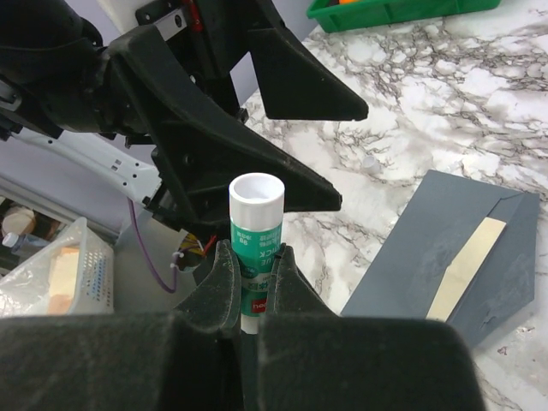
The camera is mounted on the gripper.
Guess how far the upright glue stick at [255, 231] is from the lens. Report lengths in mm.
115 millimetres
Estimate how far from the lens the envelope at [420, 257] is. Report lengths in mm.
388 millimetres
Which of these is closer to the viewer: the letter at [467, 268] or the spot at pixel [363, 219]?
the letter at [467, 268]
